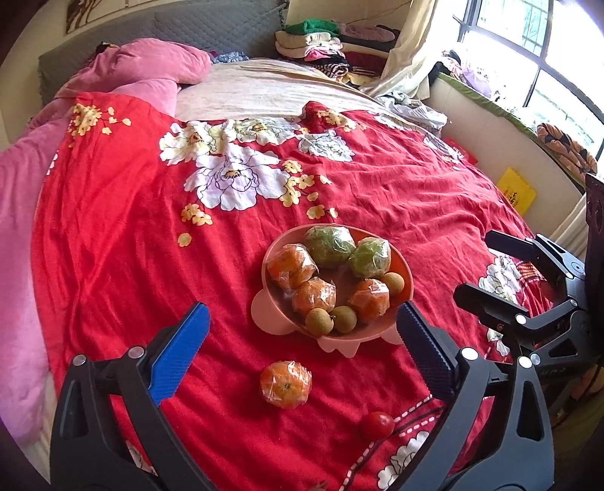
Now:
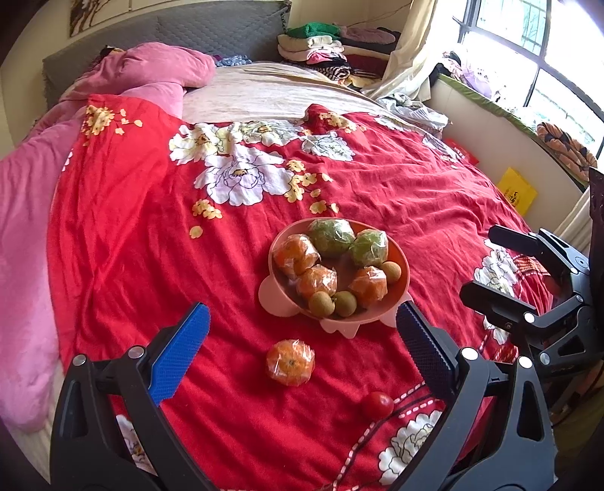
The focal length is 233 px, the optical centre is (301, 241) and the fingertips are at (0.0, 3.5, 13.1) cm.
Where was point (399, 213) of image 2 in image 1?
[401, 219]
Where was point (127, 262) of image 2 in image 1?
[113, 272]
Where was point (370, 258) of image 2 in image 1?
[372, 269]
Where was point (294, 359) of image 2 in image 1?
[290, 382]
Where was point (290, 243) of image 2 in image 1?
[286, 253]
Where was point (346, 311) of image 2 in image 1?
[346, 328]
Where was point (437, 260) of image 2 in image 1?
[441, 269]
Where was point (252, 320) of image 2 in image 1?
[244, 338]
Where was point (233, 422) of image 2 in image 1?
[227, 446]
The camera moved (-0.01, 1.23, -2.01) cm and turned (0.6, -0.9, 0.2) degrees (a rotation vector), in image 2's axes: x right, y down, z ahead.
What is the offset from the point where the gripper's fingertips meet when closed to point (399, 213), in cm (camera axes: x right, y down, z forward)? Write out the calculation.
Same point in image 1: (401, 219)
Lens distortion: small
Corrected for the turn = (401, 219) rotated by (-0.6, 0.9, -0.2) degrees = (405, 221)
Shift in y = 221 − 213 = 8 px, too small to triangulate
Depth ≈ 31.3 cm
Right of the camera ≈ 14.1 cm
Down from the camera ≈ -4.0 cm
From the fingertips = (right, down, depth) − fingertips = (14.1, -4.0, 31.3) − (0.0, 3.5, 13.1) = (14.1, -7.5, 18.2) cm
Between the fingers? no
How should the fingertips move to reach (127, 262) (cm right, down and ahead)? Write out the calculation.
Same point in image 1: (113, 272)
Lens distortion: too large to triangulate
Depth ≈ 22.0 cm
Right of the camera ≈ -20.8 cm
Down from the camera ≈ 2.5 cm
From the fingertips = (right, down, depth) − fingertips = (-20.8, 2.5, 22.0) − (0.0, 3.5, 13.1) = (-20.8, -1.0, 8.9) cm
Between the fingers? no
